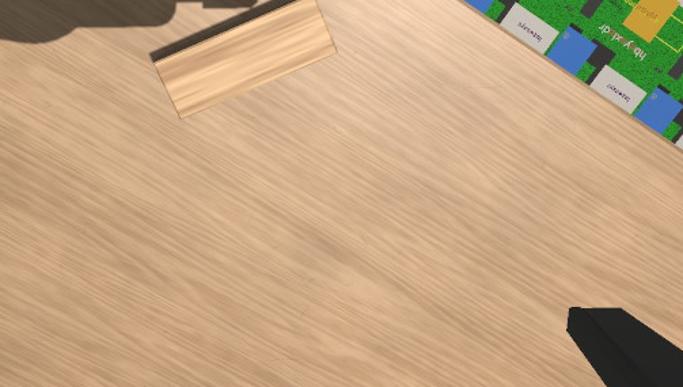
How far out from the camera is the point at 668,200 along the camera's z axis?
0.482m

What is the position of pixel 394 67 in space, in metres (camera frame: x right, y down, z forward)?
(0.029, -0.069, 0.439)

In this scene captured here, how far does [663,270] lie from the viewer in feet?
1.633

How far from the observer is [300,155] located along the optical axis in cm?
45.1

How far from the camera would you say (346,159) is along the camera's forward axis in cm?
45.5

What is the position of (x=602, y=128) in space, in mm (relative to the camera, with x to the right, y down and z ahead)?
(145, -37, 463)

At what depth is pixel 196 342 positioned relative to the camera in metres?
0.485

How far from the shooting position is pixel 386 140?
1.486 feet

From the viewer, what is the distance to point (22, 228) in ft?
1.477

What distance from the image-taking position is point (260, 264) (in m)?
0.472
